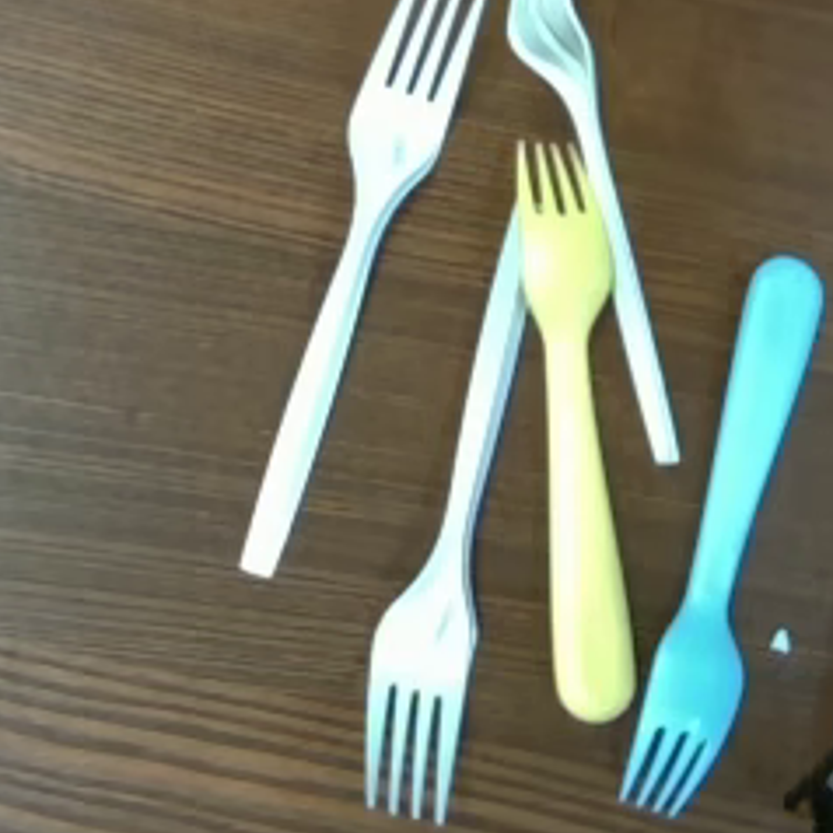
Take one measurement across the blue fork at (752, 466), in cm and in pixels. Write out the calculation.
Physical size ~ 15.5 cm
Endpoints: (662, 815), (804, 266)
Size in the image = sqrt((804 - 662)**2 + (815 - 266)**2) = 567 px
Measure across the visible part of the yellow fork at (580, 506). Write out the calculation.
Physical size ~ 15.6 cm
Endpoints: (560, 149), (593, 722)
Size in the image = sqrt((593 - 560)**2 + (722 - 149)**2) = 574 px
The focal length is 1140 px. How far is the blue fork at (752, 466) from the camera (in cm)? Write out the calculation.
Distance from the camera = focal length * physical size / size in the image = 1140 * 15.5 / 567 = 31.2 cm
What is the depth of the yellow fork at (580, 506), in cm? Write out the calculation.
Distance from the camera = focal length * physical size / size in the image = 1140 * 15.6 / 574 = 31.0 cm
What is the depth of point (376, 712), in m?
0.30
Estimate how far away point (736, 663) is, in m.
0.30
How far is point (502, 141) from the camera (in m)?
0.32
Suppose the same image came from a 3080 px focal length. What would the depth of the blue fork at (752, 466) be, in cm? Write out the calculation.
Distance from the camera = focal length * physical size / size in the image = 3080 * 15.5 / 567 = 84.2 cm
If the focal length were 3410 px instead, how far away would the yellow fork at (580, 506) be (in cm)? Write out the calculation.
Distance from the camera = focal length * physical size / size in the image = 3410 * 15.6 / 574 = 92.7 cm
